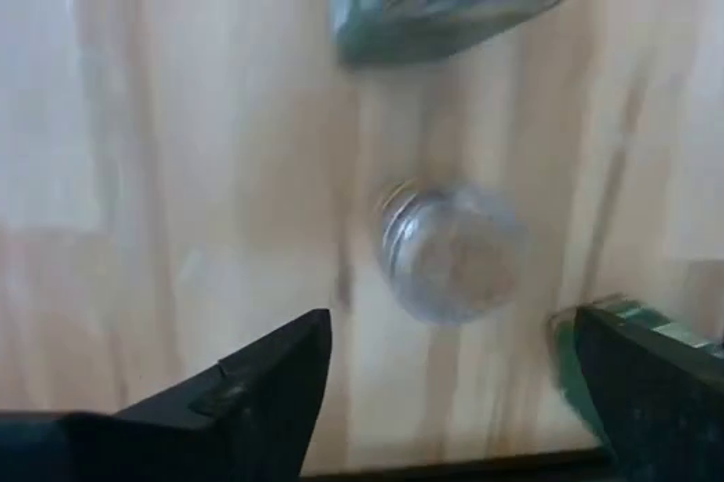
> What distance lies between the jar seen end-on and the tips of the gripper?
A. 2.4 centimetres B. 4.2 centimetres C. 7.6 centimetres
C. 7.6 centimetres
